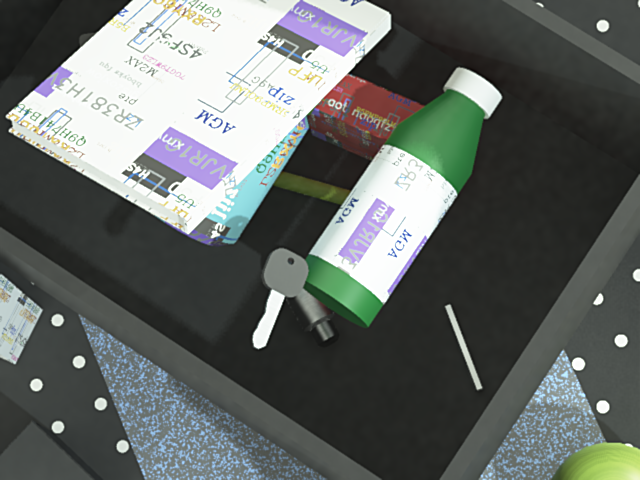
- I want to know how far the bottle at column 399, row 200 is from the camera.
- ~1.148 meters
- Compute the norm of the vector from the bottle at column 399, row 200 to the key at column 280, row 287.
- ~0.080 meters
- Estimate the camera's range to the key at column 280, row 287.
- ~1.138 meters
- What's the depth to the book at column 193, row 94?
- ~1.126 meters
